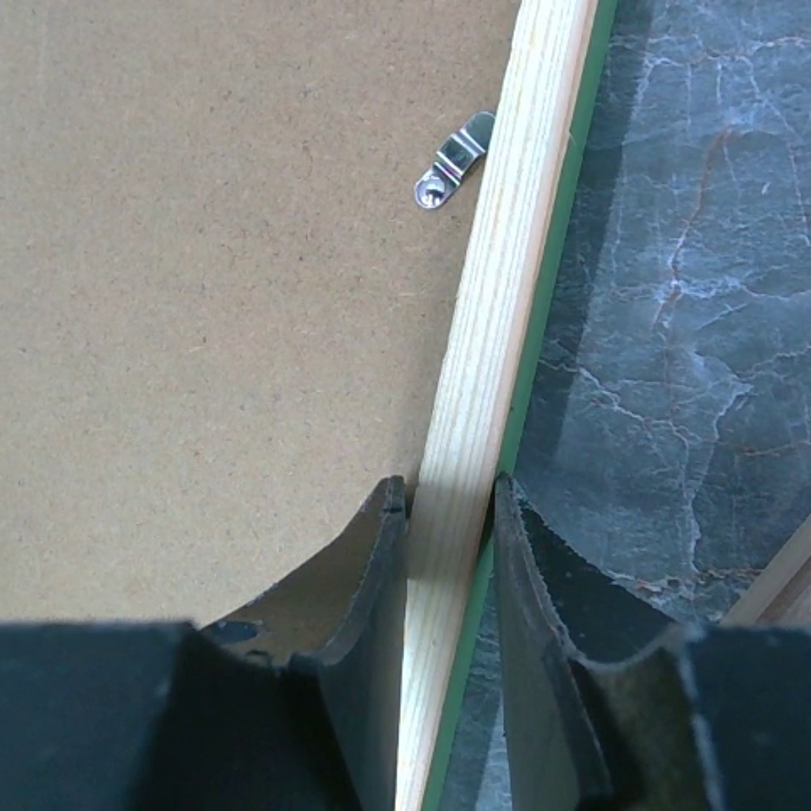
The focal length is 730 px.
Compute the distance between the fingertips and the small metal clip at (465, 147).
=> About 2.8 inches.
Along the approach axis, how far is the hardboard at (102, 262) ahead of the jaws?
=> About 2.4 inches.
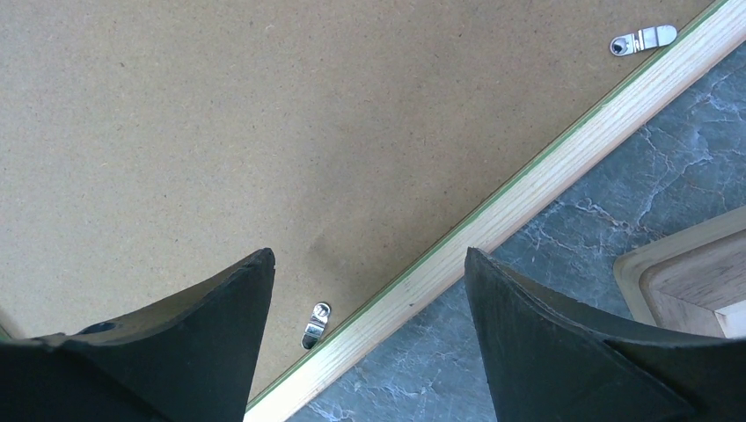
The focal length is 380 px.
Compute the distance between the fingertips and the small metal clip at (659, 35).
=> About 5.5 inches.
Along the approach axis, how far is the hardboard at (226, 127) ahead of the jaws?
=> About 2.4 inches.
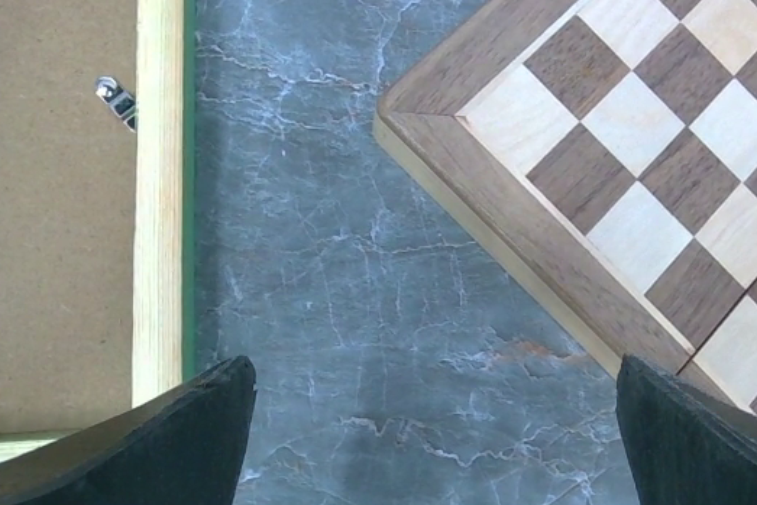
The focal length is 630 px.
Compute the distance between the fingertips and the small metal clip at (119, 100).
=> About 5.9 inches.
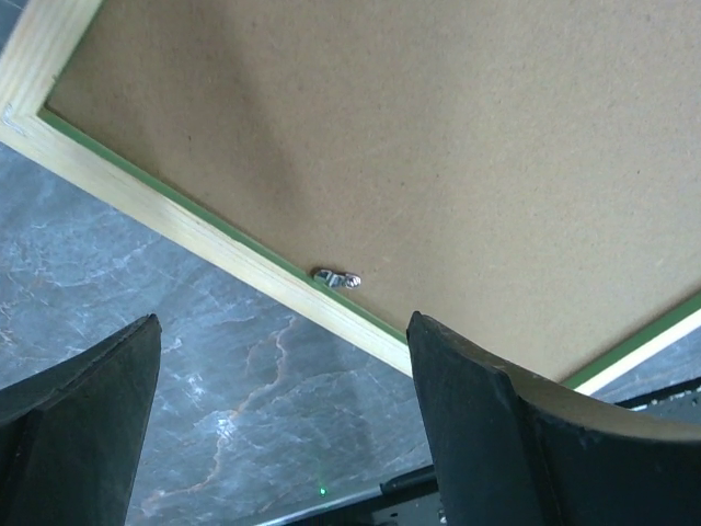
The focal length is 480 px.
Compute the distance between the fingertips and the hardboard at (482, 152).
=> About 4.6 inches.
